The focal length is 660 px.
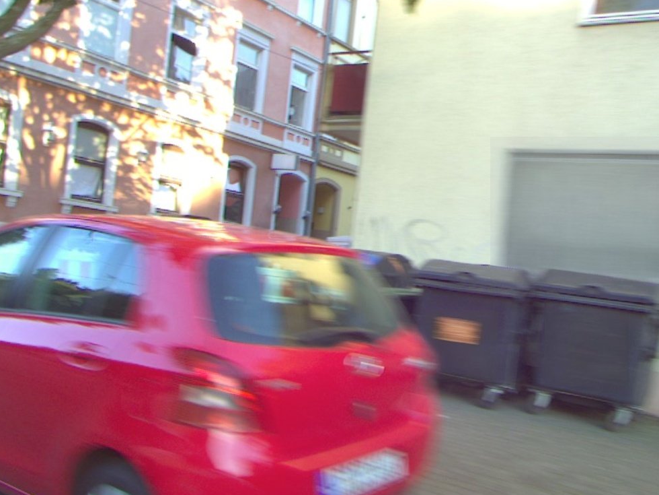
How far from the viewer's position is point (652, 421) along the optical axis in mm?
6577

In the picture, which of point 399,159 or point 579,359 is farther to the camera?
point 399,159

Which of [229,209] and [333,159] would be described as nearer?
[229,209]

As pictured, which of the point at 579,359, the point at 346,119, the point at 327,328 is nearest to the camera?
the point at 327,328

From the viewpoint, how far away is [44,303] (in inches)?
132

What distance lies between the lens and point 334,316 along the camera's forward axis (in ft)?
11.5

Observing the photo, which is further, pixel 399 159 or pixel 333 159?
pixel 333 159

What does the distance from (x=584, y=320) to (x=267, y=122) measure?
19.1m

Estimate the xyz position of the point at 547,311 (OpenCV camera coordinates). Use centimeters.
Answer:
(221, 62, 647)

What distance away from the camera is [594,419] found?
21.3ft

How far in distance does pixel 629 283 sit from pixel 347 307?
395 centimetres

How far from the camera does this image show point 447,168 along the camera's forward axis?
871 centimetres

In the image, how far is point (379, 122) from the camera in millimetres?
9443

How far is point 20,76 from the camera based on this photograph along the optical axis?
59.1 feet

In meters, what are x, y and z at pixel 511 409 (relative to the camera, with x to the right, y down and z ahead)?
(1.91, 1.64, 6.72)

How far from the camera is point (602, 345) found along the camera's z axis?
6.06m

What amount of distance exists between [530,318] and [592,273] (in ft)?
4.08

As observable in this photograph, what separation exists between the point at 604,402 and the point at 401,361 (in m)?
3.98

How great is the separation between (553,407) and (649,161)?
2.92m

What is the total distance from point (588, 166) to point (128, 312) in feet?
19.7

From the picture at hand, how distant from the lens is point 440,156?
8.77m

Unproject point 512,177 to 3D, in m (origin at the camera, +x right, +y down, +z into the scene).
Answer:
(2.28, -0.85, 8.11)

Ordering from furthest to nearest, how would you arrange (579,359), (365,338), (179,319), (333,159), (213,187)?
(333,159) > (213,187) > (579,359) > (365,338) > (179,319)
